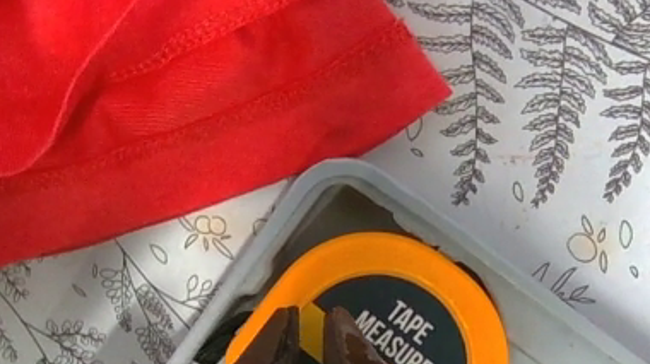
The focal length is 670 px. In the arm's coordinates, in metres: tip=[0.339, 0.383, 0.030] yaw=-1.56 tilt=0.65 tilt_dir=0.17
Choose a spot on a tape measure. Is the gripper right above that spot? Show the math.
Tape measure: at (431, 322)
Going straight down, the gripper lands at: (327, 280)
Offset right in the picture ≈ 0.027 m
Offset up in the picture ≈ 0.000 m
Picture right, in the arm's axes = (cos(yaw), sin(yaw)) = (cos(-1.56), sin(-1.56)) = (0.011, -1.000)
Picture up, in the arm's axes = (-sin(yaw), cos(yaw)) = (1.000, 0.011)
Move = offset right * picture right + offset up * picture up = 0.027 * (0.011, -1.000) + 0.000 * (1.000, 0.011) = (0.000, -0.027) m
Target = tip + move = (0.339, 0.383) + (0.000, -0.027) = (0.339, 0.356) m
Distance to move = sqrt(0.000^2 + (-0.027)^2) = 0.027 m
Lined up (within 0.02 m)? 0.027 >= 0.02, so no
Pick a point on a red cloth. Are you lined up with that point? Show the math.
Red cloth: at (52, 36)
Going straight down, the gripper lands at: (327, 280)
Offset right in the picture ≈ -0.066 m
Offset up in the picture ≈ 0.064 m
Picture right, in the arm's axes = (cos(yaw), sin(yaw)) = (cos(-1.56), sin(-1.56)) = (0.011, -1.000)
Picture up, in the arm's axes = (-sin(yaw), cos(yaw)) = (1.000, 0.011)
Move = offset right * picture right + offset up * picture up = -0.066 * (0.011, -1.000) + 0.064 * (1.000, 0.011) = (0.063, 0.067) m
Target = tip + move = (0.339, 0.383) + (0.063, 0.067) = (0.402, 0.450) m
Distance to move = sqrt(0.063^2 + 0.067^2) = 0.092 m
Lined up (within 0.02 m)? 0.092 >= 0.02, so no
